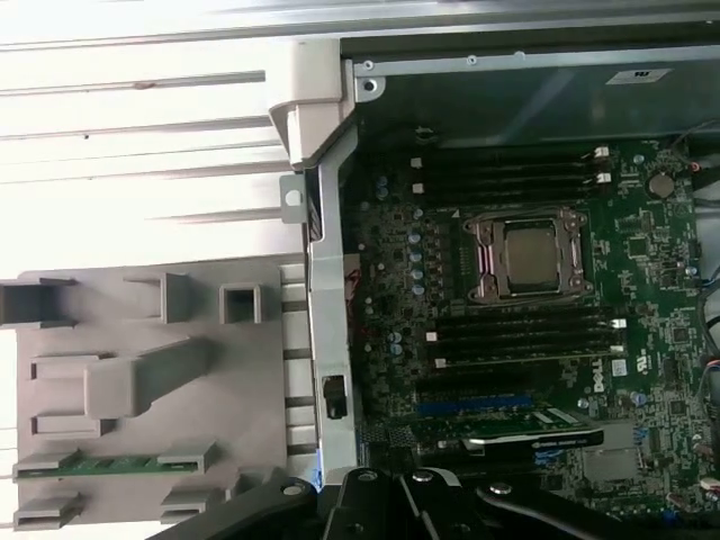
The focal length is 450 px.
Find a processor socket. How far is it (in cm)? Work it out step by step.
Location: (529, 248)
Edge pixels: (478, 260), (580, 253)
Size in the image = √((580 − 478)² + (260 − 253)²) = 102 px
Physical size ≈ 8.3 cm
Depth = focal length × physical size ÷ size in the image = 450 × 8.3 ÷ 102 = 36.6 cm
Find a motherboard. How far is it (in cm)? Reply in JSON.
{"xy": [523, 281], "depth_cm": 35.3}
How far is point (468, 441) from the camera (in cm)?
29.0
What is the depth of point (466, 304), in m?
0.358
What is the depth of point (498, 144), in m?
0.360
